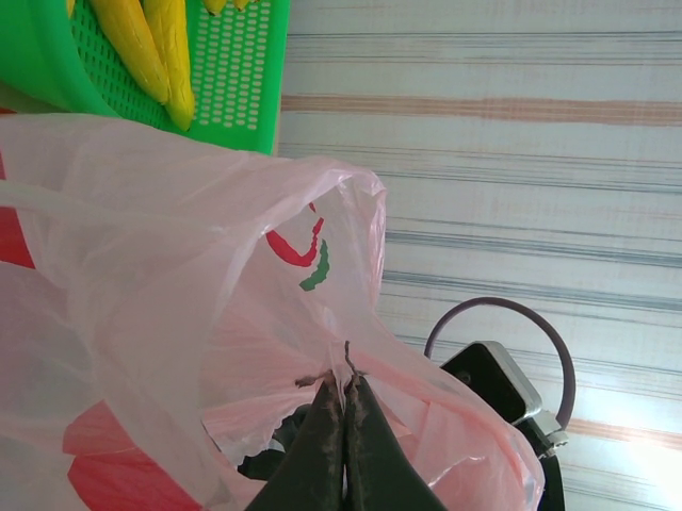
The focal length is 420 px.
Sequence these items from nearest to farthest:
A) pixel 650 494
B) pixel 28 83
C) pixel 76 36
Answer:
pixel 28 83
pixel 76 36
pixel 650 494

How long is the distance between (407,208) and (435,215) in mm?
50

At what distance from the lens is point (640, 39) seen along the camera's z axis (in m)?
0.632

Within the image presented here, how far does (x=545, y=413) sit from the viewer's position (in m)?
0.212

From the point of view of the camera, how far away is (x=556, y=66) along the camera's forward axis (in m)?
0.660

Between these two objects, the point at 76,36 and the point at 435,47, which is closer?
the point at 76,36

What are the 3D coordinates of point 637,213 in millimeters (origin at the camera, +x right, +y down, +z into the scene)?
(484, -63, 661)

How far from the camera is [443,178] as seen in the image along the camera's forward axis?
0.715 metres

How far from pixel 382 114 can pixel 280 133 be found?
0.187 metres

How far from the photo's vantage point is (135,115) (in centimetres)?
35.7

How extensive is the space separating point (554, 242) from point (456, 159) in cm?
21.4

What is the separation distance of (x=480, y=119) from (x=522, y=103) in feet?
0.231

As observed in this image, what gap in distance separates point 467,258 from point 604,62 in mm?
373

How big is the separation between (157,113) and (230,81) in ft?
0.264

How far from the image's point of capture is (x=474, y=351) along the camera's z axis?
0.213 metres

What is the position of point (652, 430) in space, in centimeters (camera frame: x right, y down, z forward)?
(53.2, 29.9, 69.1)

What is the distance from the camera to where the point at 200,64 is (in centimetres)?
41.5

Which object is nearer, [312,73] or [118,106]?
[118,106]

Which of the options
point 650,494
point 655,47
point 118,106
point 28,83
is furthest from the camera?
point 650,494

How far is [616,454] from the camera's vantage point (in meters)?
0.707

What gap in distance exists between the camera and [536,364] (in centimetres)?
71.7

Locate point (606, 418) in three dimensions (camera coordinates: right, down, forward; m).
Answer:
(0.463, 0.285, 0.704)

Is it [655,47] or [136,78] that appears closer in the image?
[136,78]
